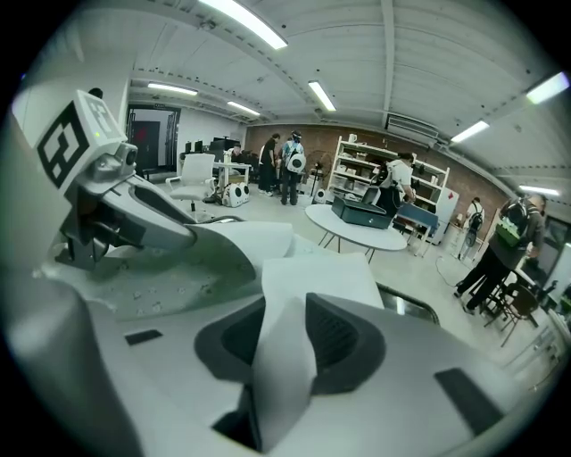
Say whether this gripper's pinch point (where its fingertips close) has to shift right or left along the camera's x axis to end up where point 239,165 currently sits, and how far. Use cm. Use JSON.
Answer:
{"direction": "left", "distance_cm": 104.1}

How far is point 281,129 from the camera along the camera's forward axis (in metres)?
4.57

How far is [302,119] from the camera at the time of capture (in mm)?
3988

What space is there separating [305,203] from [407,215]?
230.8cm

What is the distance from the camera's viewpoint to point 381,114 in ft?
8.25

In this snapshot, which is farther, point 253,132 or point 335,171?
point 253,132

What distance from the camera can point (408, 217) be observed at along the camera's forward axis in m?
1.78

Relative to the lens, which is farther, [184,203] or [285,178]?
[285,178]

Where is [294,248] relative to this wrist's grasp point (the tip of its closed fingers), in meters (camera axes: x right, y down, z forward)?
(0.016, 0.001, 0.221)

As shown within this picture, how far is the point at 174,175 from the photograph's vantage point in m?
3.74

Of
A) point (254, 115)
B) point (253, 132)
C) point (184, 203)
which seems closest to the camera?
point (184, 203)

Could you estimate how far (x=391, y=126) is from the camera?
2.50 metres

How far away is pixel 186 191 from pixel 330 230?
1.74 meters

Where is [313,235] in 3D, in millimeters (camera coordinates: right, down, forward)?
(340, 131, 2013)

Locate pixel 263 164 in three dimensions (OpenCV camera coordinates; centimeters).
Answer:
(-76.5, -172.3, 351.1)

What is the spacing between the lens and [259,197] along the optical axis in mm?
3288

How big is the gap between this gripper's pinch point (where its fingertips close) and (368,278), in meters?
0.17

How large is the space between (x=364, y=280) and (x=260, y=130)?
21.710 ft

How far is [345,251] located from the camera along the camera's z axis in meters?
1.74

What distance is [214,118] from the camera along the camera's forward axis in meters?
4.01

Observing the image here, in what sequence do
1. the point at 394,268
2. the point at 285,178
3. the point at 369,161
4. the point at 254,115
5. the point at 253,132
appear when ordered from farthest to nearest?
the point at 253,132 > the point at 254,115 > the point at 369,161 > the point at 285,178 > the point at 394,268

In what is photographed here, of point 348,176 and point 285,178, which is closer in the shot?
point 285,178

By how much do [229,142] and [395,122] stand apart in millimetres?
5668

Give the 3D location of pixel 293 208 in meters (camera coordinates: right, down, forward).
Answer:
(0.064, -0.409, 3.002)

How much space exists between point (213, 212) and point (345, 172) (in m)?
3.41

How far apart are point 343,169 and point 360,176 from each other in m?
0.54

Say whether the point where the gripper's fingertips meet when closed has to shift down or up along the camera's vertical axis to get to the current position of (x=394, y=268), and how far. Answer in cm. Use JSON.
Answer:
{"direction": "down", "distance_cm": 50.6}
